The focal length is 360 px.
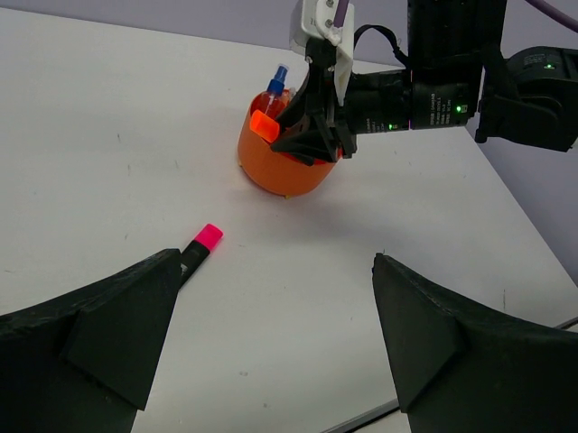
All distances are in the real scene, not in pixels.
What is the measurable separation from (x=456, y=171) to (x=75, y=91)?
727 millimetres

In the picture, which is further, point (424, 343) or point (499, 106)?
point (499, 106)

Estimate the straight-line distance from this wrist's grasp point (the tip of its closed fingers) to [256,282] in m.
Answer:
0.315

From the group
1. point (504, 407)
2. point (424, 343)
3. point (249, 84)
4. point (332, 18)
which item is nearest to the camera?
point (504, 407)

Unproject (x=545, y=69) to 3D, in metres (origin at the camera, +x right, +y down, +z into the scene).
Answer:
(0.200, -0.117, 0.273)

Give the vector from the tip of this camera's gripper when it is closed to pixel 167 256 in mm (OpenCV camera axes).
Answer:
(-41, -2, -13)

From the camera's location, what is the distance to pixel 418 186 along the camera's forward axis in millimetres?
689

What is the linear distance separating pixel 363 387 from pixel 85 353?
41.7 centimetres

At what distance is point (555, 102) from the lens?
268 mm

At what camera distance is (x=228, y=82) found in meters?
0.645

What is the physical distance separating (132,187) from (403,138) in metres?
0.555

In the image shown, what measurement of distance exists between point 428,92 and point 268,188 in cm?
26.9

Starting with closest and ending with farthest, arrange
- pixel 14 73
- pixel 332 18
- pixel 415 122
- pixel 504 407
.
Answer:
pixel 504 407 → pixel 332 18 → pixel 415 122 → pixel 14 73

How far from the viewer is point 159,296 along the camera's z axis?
0.417 feet

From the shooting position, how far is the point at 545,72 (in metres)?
0.271

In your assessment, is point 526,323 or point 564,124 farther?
point 564,124

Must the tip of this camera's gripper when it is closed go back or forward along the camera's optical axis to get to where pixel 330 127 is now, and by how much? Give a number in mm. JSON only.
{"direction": "forward", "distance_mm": 180}

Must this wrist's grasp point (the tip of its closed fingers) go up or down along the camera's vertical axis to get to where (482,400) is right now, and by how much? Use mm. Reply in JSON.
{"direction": "down", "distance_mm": 17}

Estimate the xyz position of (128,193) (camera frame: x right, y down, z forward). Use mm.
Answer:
(-207, -34, 455)

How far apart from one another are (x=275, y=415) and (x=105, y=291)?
13.58 inches

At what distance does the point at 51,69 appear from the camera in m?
0.514

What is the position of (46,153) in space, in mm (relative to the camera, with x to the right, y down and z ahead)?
(-306, -84, 442)

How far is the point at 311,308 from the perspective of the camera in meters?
0.464

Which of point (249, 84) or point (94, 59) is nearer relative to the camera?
point (94, 59)

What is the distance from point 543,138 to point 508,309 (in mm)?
419

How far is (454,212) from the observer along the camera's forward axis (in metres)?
0.688

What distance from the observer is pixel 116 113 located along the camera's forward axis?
1.691 feet
